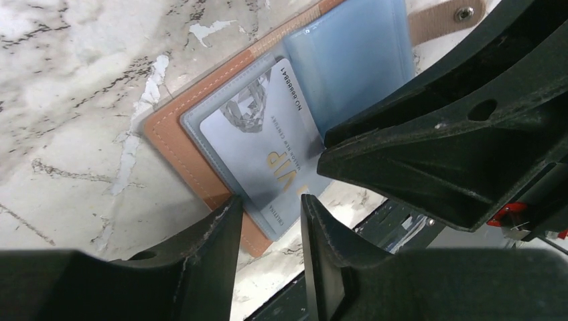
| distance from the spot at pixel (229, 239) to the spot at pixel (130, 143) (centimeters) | 5.8 |
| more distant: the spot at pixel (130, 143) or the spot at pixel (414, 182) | spot at pixel (414, 182) |
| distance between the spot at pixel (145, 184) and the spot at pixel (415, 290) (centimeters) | 12.2 |
